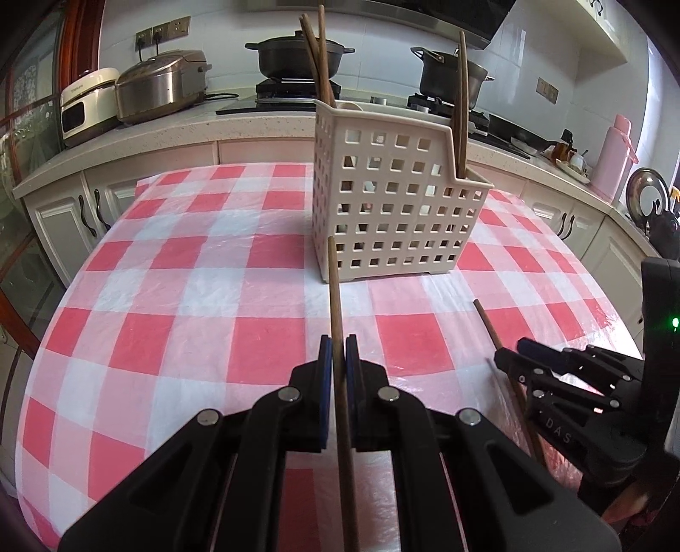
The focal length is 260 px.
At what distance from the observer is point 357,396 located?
76 mm

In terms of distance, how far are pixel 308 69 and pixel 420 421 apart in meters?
0.715

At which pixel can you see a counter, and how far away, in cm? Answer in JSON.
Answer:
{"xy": [170, 132], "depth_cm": 35.6}

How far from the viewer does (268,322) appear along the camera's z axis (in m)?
0.199

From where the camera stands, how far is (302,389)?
0.080 meters

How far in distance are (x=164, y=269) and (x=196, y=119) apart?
36.9cm

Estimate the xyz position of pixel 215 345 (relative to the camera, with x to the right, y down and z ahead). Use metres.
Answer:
(-0.093, 0.049, 0.178)

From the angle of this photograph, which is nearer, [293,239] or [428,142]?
[428,142]

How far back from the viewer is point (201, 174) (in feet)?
1.333

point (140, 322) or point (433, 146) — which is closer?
point (433, 146)

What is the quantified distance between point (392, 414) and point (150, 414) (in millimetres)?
166

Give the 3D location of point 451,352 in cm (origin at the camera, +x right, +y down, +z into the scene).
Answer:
(9.2, 5.9, 19.4)

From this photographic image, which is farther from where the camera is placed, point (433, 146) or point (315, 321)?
point (315, 321)

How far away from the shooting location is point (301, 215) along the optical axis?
32.0cm

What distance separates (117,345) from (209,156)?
0.399m

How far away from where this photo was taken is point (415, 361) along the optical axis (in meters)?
0.187

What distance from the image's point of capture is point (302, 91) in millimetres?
535

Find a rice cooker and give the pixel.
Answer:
[162,83]

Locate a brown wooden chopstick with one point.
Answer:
(340, 382)

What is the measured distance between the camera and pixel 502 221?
393 mm

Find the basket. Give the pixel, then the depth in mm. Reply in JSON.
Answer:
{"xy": [395, 212], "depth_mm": 195}
